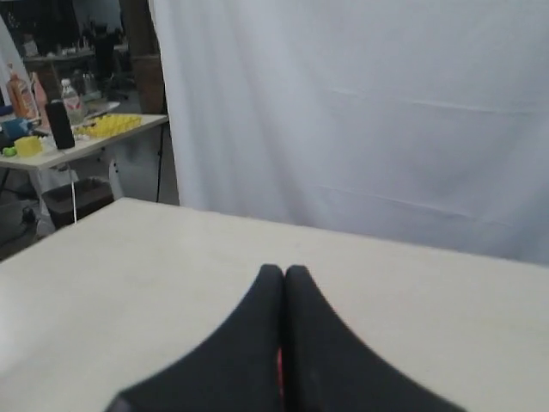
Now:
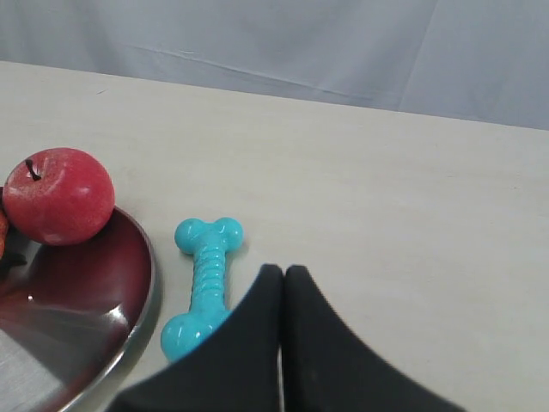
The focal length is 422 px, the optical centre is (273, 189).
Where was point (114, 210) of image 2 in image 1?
hidden
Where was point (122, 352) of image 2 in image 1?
out of view
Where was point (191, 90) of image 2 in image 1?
[367, 240]
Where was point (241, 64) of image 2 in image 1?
[406, 198]
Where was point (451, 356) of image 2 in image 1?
out of view
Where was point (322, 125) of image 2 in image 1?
[489, 277]
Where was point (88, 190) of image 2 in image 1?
hidden
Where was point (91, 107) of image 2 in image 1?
[294, 258]
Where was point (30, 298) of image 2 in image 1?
out of view
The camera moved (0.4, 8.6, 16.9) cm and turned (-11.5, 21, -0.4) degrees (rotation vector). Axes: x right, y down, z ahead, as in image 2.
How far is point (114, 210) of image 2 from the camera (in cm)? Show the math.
In image 1: hidden, so can't triangulate
Depth ~ 39.1 cm
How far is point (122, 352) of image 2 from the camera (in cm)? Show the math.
In image 1: out of view, so can't triangulate
Depth ~ 28.4 cm
